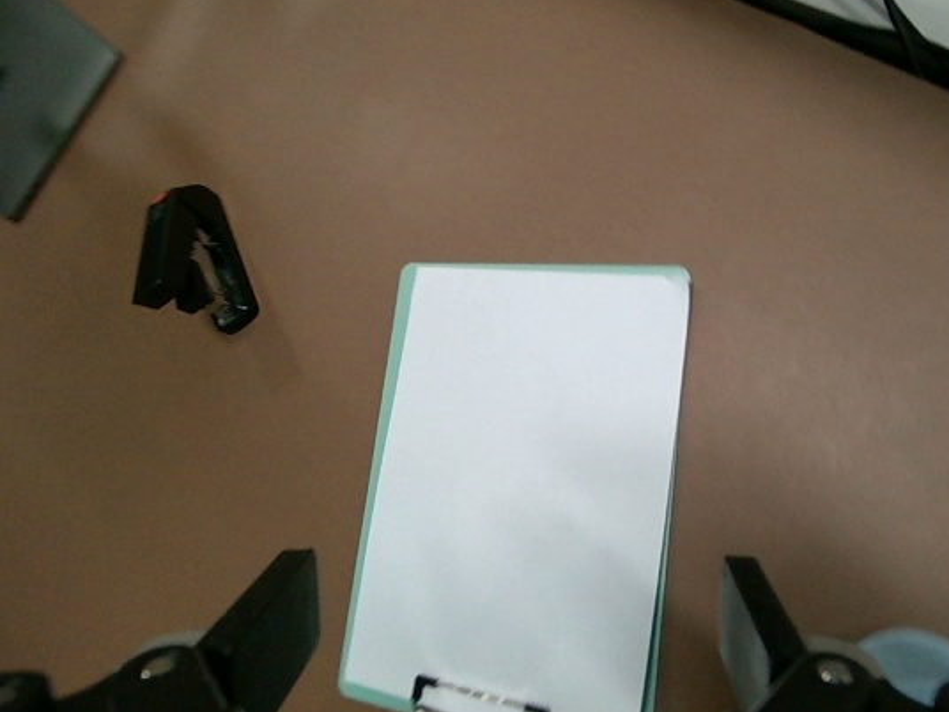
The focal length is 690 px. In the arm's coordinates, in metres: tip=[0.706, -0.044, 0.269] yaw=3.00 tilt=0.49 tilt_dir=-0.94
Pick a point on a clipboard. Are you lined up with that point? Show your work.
Clipboard: pixel (509, 576)
Where the gripper would land: (708, 515)
Error right in the image ≈ -0.131 m
Error up in the image ≈ -0.039 m
Image right, in the arm's axes = (cos(yaw), sin(yaw)) = (cos(3.00), sin(3.00)) = (-0.990, 0.141)
Image up, in the arm's axes = (-sin(yaw), cos(yaw)) = (-0.141, -0.990)
Move = error right × image right + error up × image up = -0.131 × (-0.990, 0.141) + (-0.039) × (-0.141, -0.990) = (0.135, 0.020) m
Target = tip + move = (0.706, -0.044) + (0.135, 0.020) = (0.841, -0.024) m
Distance to move = √(0.135² + 0.020²) = 0.136 m
Lined up (within 0.02 m)? 0.136 ≥ 0.02, so no
